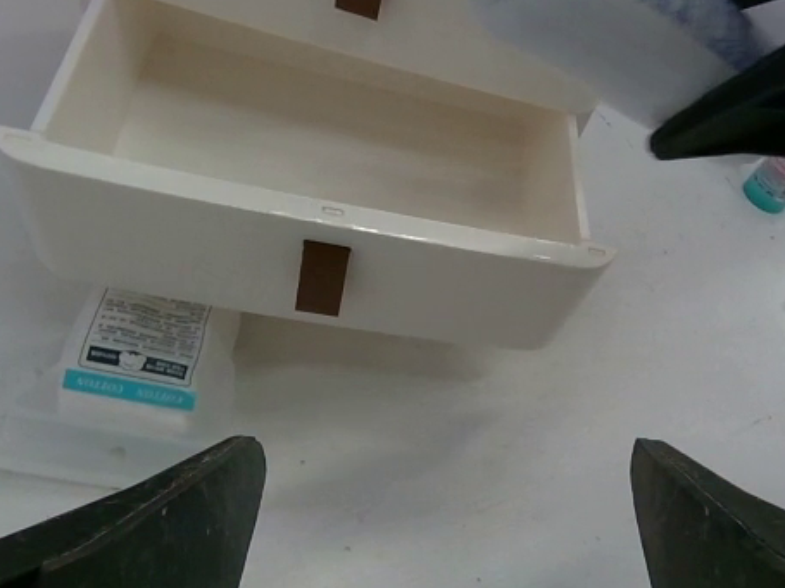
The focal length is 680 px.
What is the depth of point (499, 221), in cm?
40.5
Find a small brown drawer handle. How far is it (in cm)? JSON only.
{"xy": [321, 280], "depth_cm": 30.0}
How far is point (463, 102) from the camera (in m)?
0.42
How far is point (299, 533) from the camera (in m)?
0.36
